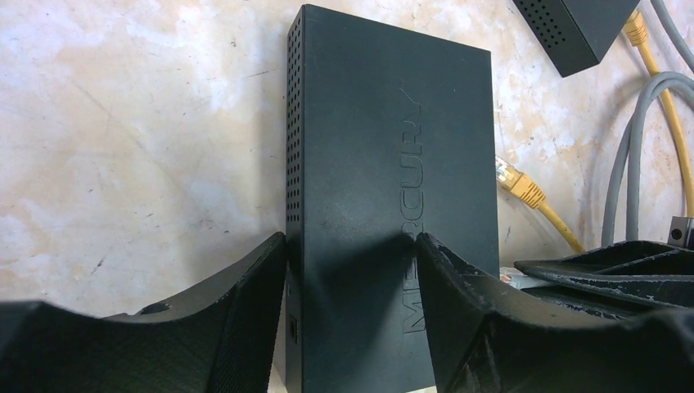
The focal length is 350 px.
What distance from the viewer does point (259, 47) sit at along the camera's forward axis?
0.156 m

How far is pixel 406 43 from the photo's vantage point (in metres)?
0.158

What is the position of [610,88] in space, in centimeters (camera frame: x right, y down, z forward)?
(20.1, -8.4, 27.2)

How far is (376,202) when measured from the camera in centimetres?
14.4

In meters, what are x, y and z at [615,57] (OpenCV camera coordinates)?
(0.208, -0.110, 0.277)

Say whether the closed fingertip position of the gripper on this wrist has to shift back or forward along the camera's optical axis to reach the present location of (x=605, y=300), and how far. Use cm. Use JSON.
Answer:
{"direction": "forward", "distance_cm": 2.1}

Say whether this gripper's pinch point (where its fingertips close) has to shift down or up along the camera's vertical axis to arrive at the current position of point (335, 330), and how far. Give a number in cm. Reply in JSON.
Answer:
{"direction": "down", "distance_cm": 3.1}

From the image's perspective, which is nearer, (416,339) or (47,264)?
(47,264)

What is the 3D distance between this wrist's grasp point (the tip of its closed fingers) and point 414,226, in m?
0.027

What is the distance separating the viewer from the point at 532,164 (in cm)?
22.6

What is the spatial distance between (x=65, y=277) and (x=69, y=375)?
10.7 centimetres

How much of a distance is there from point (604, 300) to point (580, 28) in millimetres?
164

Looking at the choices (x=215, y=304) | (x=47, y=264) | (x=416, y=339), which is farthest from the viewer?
(x=416, y=339)

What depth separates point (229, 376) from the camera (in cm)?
7.9

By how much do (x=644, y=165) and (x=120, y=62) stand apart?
1.182 feet

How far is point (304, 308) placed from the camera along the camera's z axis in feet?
0.427

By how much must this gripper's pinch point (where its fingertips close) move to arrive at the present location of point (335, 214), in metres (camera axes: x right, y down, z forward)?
(-0.006, -0.013, -0.013)

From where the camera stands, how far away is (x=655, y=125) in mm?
296

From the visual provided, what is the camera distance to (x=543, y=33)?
0.762 feet

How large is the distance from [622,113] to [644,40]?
57 mm

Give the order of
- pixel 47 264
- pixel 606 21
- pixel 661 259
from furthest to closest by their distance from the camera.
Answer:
pixel 606 21 → pixel 661 259 → pixel 47 264

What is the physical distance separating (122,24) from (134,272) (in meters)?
0.094

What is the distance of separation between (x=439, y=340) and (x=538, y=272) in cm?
10.4

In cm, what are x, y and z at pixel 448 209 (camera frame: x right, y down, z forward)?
(4.3, 0.6, 16.0)

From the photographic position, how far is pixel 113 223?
0.421ft

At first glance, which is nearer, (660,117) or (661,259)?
(661,259)

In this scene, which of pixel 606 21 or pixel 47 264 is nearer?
pixel 47 264
